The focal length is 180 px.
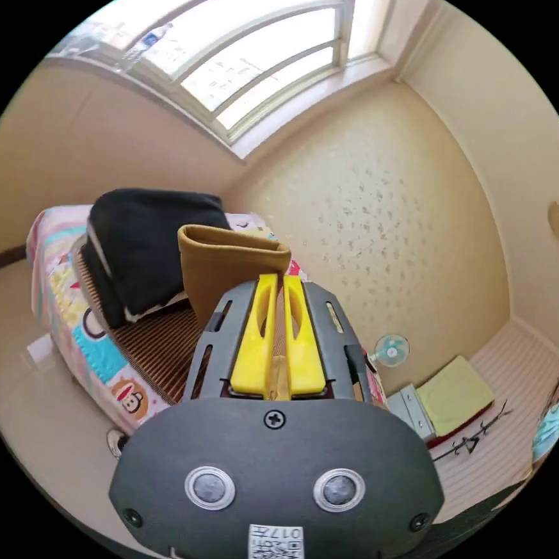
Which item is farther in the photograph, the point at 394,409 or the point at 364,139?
the point at 394,409

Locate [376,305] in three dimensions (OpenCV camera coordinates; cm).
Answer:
(122.2, 33.2, 206.9)

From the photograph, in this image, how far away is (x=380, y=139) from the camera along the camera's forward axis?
4.580ft

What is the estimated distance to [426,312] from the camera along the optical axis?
198.1 centimetres

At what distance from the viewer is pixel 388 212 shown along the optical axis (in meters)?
1.68

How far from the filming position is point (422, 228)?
1653 millimetres

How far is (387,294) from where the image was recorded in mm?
1997

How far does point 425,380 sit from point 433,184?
10.119 ft

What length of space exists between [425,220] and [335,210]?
1.11 meters

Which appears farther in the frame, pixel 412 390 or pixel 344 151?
pixel 412 390

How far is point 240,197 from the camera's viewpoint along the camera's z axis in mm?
1886

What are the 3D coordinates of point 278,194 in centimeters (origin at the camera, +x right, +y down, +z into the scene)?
(-1.0, -91.6, 181.6)

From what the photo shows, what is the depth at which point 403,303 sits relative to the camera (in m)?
2.00

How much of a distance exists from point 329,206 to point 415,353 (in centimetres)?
258.7

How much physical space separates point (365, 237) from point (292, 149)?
125.1 centimetres

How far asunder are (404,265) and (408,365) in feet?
5.87

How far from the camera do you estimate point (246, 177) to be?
1798mm

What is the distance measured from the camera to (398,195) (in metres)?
1.59

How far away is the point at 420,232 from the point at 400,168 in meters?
0.78

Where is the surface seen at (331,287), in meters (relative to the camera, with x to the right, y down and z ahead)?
(0.613, 0.098, 2.071)
